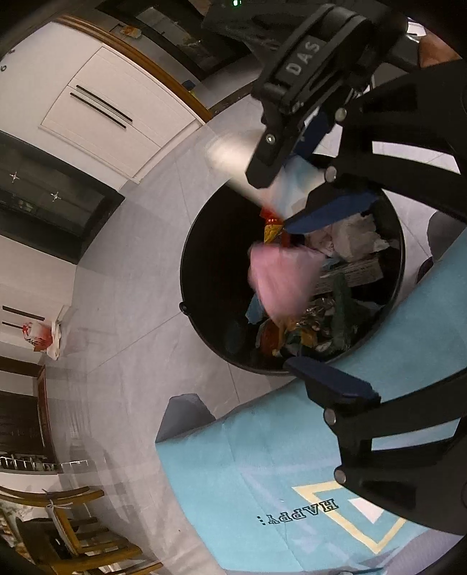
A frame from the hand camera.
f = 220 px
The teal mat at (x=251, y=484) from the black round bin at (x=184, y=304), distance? 0.202 m
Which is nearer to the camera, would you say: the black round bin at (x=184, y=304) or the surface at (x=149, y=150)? the black round bin at (x=184, y=304)
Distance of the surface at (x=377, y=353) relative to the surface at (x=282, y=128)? 0.171 m
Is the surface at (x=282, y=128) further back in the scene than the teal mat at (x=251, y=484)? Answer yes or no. no
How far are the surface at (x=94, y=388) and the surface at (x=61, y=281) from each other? 1.181 m
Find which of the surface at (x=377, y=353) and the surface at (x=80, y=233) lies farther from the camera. the surface at (x=80, y=233)
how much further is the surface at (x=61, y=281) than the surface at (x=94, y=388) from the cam 0.575 m
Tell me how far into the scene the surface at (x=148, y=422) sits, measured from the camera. 0.725 m
